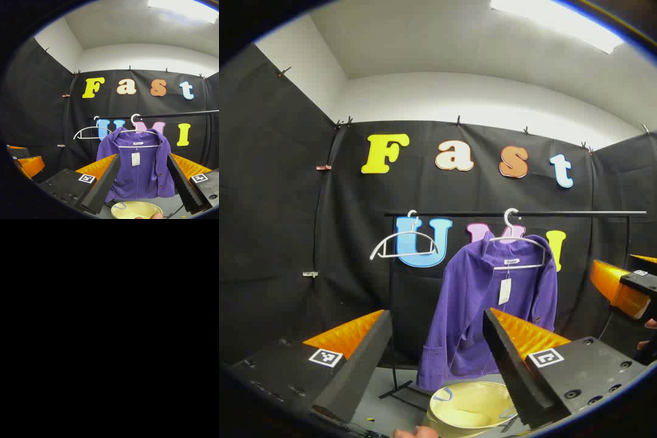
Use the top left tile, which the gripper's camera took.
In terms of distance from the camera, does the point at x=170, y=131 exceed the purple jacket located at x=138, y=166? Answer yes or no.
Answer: Yes.
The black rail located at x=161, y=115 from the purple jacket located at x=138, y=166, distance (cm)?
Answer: 35.5 centimetres.
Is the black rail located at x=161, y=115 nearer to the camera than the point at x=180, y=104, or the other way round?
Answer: The black rail located at x=161, y=115.
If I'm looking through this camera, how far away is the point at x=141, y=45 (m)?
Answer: 1.624 metres.
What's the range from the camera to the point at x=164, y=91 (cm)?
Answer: 97.1 centimetres.
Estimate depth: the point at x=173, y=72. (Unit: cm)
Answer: 104.1 centimetres.
